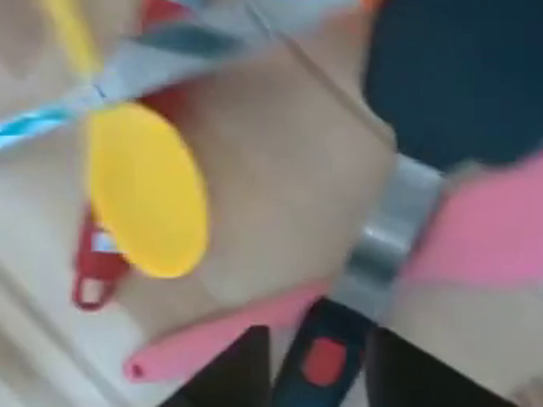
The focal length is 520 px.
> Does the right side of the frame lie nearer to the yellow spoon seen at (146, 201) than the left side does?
no
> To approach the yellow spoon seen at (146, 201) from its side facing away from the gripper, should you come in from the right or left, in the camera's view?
left
